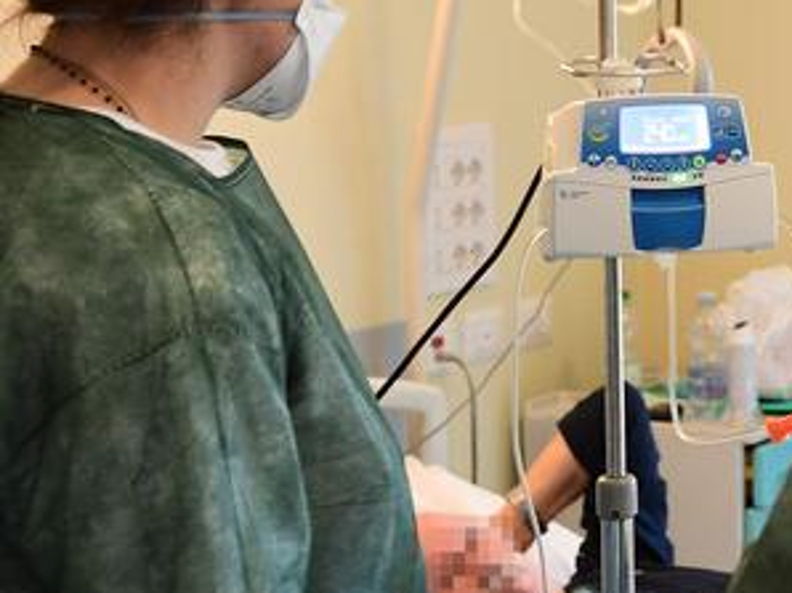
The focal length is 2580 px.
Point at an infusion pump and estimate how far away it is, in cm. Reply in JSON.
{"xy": [655, 179], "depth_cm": 224.5}
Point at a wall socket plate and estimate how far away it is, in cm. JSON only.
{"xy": [461, 206], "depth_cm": 338.5}
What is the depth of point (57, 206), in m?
1.769
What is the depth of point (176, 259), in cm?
177.2
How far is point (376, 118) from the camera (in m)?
3.235
